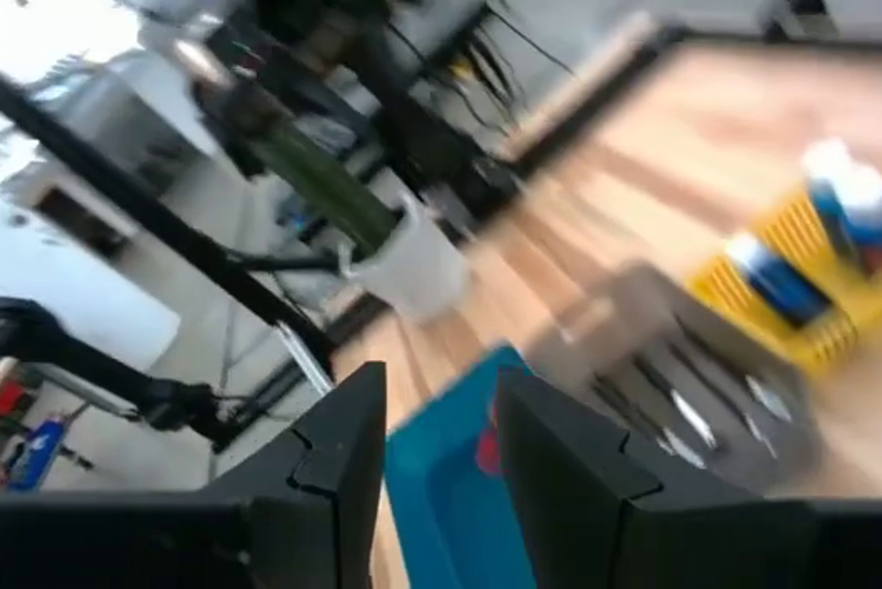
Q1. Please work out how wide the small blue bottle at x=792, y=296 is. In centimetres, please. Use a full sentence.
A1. The span of the small blue bottle at x=792, y=296 from edge to edge is 3.1 cm.

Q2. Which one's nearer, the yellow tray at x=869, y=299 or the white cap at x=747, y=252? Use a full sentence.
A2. Between the yellow tray at x=869, y=299 and the white cap at x=747, y=252, the one that comes first in depth is the yellow tray.

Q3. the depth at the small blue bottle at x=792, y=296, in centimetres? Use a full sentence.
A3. From the lens, the small blue bottle at x=792, y=296 is about 39.9 cm away.

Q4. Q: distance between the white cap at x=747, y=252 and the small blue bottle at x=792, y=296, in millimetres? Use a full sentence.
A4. The white cap at x=747, y=252 and the small blue bottle at x=792, y=296 are 47 mm apart.

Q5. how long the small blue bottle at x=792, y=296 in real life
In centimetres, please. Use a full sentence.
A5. Physically, the small blue bottle at x=792, y=296 is about 8.5 cm in length.

